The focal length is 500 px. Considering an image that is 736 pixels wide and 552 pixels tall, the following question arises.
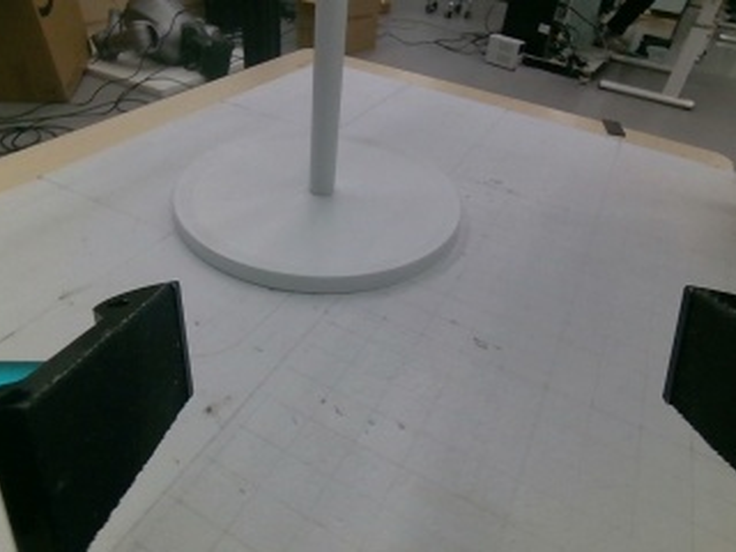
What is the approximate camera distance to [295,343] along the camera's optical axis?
0.268 m

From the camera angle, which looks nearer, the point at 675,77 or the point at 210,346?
the point at 210,346

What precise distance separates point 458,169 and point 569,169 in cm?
11.5

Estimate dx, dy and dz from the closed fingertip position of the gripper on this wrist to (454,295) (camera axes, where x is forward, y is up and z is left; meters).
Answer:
(0.200, -0.005, -0.042)

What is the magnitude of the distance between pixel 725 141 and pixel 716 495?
2914 millimetres

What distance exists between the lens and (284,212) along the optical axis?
349mm

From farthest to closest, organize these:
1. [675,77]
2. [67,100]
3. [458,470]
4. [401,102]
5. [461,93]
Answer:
[675,77]
[67,100]
[461,93]
[401,102]
[458,470]

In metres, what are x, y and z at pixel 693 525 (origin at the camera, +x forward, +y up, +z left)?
(0.208, -0.106, -0.138)

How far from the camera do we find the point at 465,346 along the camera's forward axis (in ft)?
0.916

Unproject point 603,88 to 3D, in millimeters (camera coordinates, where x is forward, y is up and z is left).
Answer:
(3013, 1148, -1443)

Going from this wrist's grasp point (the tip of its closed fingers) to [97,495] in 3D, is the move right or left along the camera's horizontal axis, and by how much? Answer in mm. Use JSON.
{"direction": "left", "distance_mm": 49}

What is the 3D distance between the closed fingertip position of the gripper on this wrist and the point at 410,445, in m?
0.133

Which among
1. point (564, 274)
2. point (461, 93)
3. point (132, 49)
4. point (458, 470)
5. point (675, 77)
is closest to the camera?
point (458, 470)

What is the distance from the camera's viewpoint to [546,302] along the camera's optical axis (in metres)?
0.317

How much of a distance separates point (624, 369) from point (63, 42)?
244.6 centimetres

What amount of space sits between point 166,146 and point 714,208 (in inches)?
19.44

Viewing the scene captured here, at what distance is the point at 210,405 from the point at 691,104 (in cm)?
347.2

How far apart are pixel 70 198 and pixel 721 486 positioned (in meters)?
0.424

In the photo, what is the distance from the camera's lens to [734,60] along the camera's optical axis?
3.627 meters

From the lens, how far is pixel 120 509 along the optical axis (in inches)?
7.55

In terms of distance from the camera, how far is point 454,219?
0.363 metres

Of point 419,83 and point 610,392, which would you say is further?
point 419,83

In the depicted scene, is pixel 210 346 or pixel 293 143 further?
pixel 293 143

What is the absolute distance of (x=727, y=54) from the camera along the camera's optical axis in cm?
365.5

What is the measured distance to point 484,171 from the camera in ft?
1.505

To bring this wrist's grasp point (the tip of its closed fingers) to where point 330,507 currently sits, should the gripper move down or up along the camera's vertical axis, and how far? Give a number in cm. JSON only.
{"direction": "down", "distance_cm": 8.5}

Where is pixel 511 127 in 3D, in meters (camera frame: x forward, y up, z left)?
(0.554, 0.166, -0.161)
